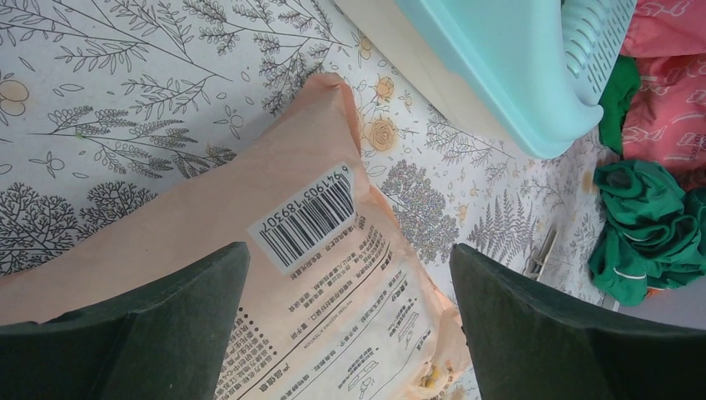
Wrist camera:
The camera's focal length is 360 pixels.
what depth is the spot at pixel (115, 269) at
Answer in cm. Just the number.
17
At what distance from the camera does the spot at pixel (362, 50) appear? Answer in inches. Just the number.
11
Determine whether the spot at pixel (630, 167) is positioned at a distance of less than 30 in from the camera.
yes
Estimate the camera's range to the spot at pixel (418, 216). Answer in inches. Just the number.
14
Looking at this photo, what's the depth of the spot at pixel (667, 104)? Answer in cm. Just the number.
57
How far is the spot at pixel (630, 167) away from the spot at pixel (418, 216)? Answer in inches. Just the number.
18
